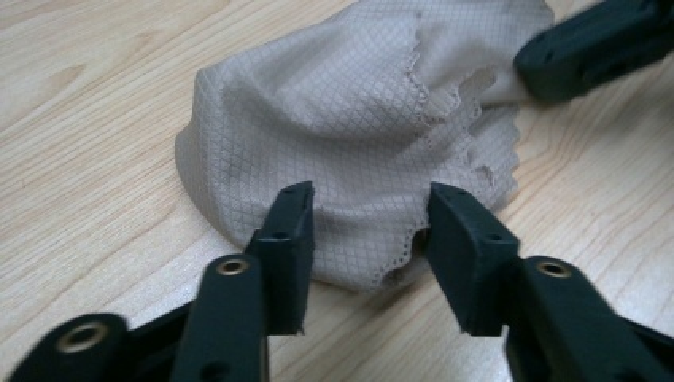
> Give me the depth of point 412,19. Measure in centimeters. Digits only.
10.7
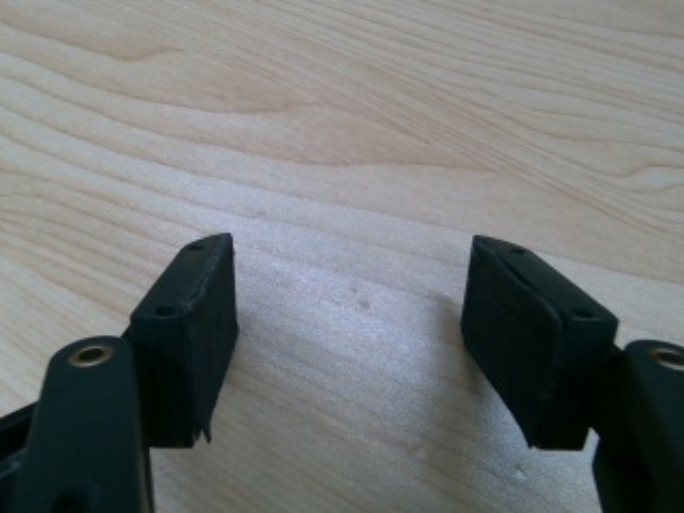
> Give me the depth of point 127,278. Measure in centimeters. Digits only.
11.0
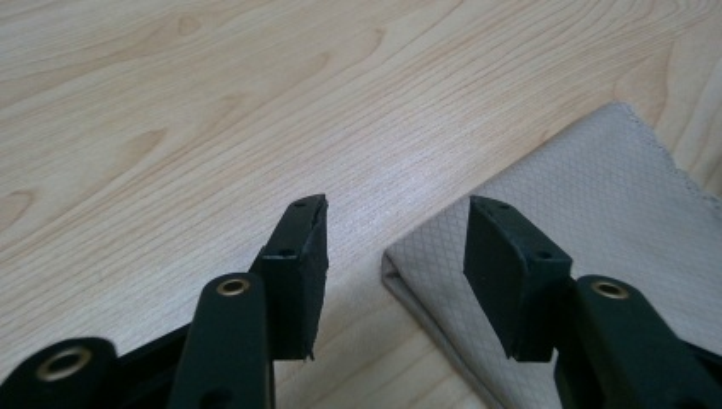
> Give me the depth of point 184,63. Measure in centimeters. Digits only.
17.4
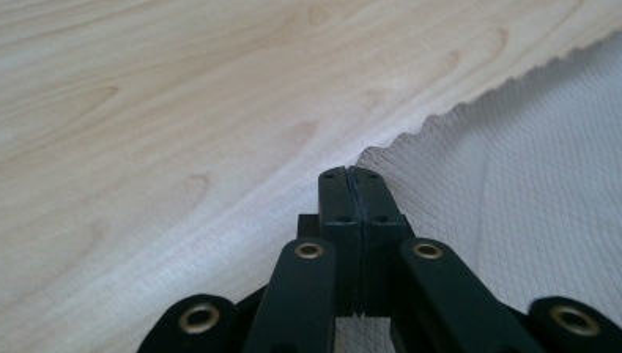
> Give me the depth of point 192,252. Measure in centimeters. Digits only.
12.4
